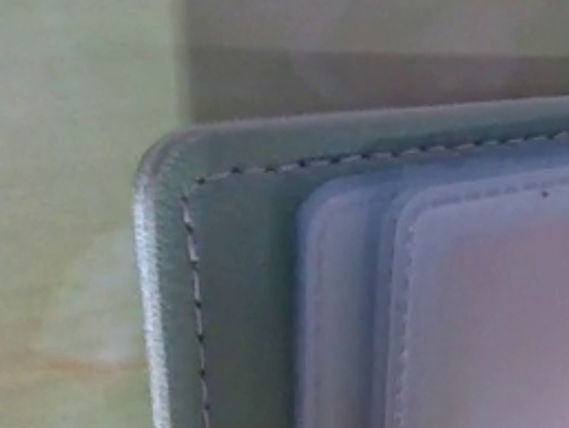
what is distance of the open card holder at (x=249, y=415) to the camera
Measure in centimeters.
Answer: 8 cm
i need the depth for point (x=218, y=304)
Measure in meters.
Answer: 0.07 m
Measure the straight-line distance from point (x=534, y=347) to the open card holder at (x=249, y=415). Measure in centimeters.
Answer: 3 cm
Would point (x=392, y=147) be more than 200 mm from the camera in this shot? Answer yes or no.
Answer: no
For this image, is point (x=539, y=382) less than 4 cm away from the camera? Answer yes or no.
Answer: no
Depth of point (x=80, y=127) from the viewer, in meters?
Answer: 0.07 m
